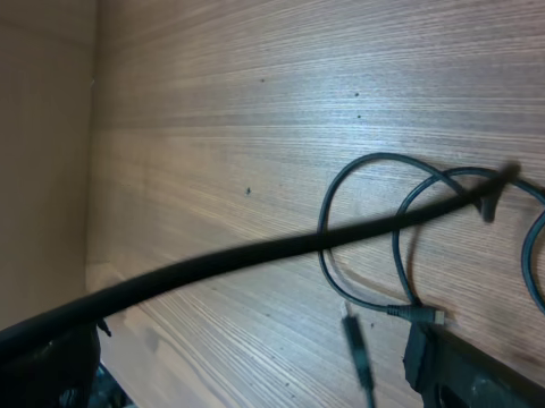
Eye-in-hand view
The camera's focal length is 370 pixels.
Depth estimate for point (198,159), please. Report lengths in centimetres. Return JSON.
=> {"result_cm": 52.2}
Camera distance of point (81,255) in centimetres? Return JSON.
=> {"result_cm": 82.5}
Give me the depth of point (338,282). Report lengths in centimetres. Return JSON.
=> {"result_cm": 37.0}
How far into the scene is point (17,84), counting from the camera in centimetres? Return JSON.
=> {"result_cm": 67.1}
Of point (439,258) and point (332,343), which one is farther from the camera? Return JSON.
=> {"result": "point (332,343)"}
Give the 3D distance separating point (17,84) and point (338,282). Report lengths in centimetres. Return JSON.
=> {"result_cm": 69.5}
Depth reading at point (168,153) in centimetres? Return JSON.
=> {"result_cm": 57.6}
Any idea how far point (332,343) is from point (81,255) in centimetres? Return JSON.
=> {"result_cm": 67.1}
